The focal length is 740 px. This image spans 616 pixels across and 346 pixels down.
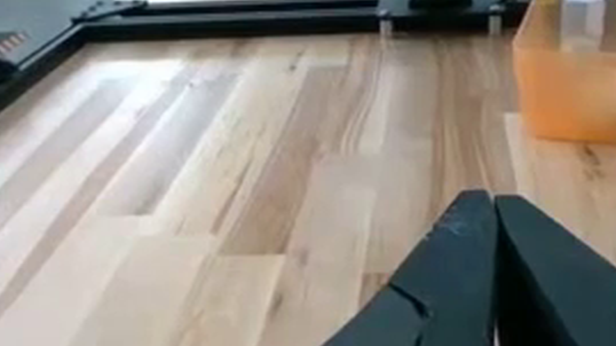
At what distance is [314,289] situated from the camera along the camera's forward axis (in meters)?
0.388

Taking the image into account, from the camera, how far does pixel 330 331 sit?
360mm

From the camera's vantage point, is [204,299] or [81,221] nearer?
[204,299]

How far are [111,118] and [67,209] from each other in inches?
5.56

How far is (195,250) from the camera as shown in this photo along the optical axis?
17.14 inches

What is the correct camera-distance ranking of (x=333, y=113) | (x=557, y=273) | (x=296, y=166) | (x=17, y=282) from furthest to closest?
1. (x=333, y=113)
2. (x=296, y=166)
3. (x=17, y=282)
4. (x=557, y=273)

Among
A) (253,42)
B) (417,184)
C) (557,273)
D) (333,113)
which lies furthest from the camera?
(253,42)

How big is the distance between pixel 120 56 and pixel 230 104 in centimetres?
19.1

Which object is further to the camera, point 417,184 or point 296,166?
point 296,166

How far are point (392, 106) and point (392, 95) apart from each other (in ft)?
0.070

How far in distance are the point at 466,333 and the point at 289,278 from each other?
0.335m

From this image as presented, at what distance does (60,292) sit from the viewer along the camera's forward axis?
1.370ft

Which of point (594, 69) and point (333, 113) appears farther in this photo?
point (333, 113)

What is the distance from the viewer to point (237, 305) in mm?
386

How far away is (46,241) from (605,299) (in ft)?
1.417

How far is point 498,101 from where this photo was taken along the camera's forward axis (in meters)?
0.561

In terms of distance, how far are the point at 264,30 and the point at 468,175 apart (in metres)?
0.359

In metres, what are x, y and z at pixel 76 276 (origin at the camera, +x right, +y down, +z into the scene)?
(-0.121, 0.054, 0.428)

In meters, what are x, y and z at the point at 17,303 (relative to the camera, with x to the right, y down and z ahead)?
(-0.145, 0.065, 0.413)

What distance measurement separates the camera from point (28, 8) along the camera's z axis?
12.821 ft

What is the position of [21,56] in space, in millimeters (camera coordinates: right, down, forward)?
(-250, -106, 702)

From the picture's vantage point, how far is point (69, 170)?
0.543 metres

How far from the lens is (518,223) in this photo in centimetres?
9.1
